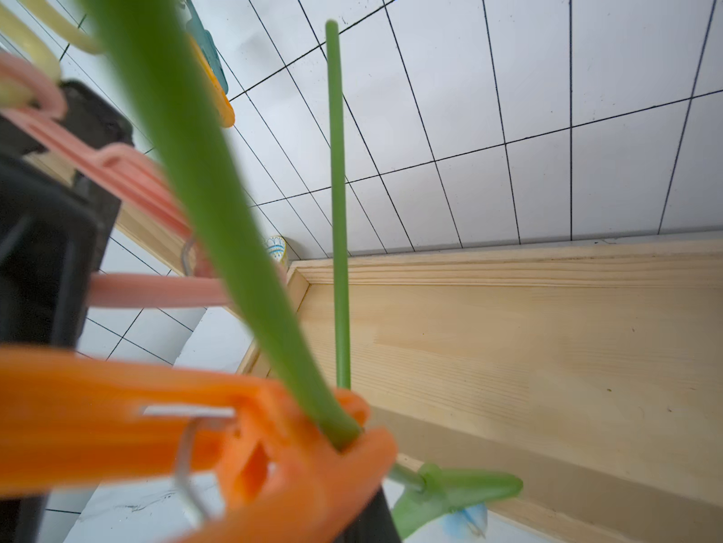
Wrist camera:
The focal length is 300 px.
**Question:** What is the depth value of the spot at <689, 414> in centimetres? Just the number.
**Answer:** 25.0

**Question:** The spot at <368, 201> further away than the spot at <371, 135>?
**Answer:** yes

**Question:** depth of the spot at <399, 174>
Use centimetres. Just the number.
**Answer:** 41.6

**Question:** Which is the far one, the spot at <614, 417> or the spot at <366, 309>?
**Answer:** spot at <366, 309>

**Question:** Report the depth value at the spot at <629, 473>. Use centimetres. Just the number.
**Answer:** 24.5

